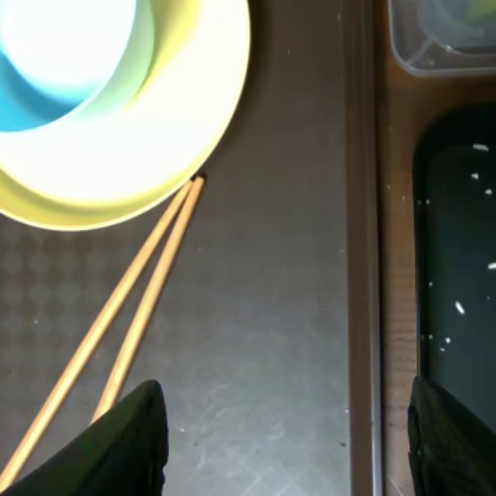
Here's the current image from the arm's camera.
Input: What planar nudge makes the fingers point straight at the bowl located at (32,45)?
Output: 140 millimetres to the left, 60 millimetres up
Input: What's the forward offset of the black tray located at (466,221) from the fingertips along the tool axis?
Output: 143 millimetres
Input: Still short of the bowl located at (32,45) after the jaws advance 300 millimetres straight ahead? Answer yes or no.
Output: No
Input: What's the horizontal offset of the black tray located at (466,221) from the tool tip in this view?
Output: 89 millimetres to the right
